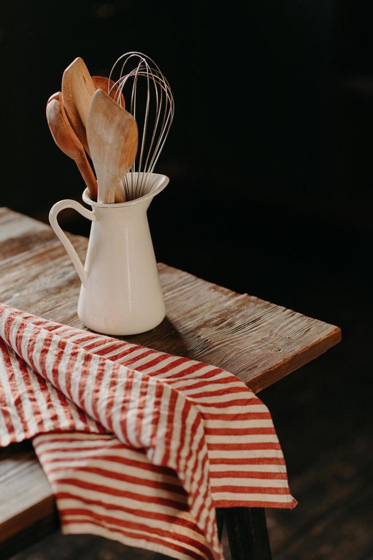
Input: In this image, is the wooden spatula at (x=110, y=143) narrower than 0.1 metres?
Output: yes
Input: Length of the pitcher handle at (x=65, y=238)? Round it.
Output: around 12 centimetres
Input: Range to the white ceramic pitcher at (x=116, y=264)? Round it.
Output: around 147 centimetres
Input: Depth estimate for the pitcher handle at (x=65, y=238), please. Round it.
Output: around 149 centimetres
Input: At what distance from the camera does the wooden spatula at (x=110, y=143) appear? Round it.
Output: around 134 centimetres
